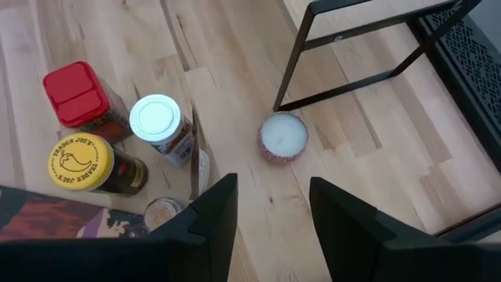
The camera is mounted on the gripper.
Compared with panning left, does panning the camera right carry less or more chance of the red lid blocking the middle of the view?
less
Which way should the gripper move sideways to back away from the white-capped seasoning jar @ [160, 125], right or left, from the camera's view?
right
Which border of the image, right or left, is farther from the red lid?
right
